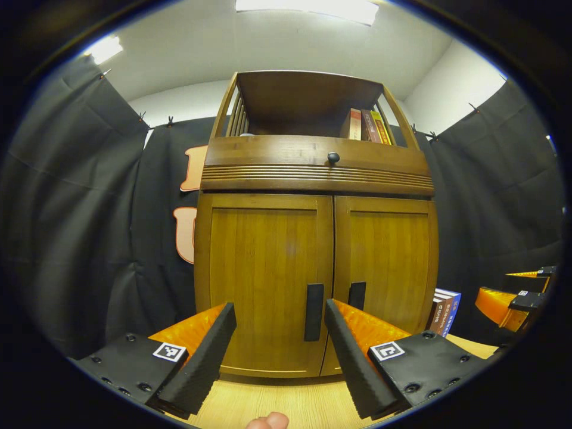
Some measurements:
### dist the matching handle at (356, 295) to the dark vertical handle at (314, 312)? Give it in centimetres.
9.5 cm

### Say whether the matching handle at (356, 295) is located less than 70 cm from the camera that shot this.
Yes

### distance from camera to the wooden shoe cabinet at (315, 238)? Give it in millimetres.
I'd estimate 390 mm.

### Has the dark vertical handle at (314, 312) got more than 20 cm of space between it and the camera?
Yes

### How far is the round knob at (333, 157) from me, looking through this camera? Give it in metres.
Its depth is about 0.403 m.

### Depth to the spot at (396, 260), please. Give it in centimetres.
Around 38.0 cm.

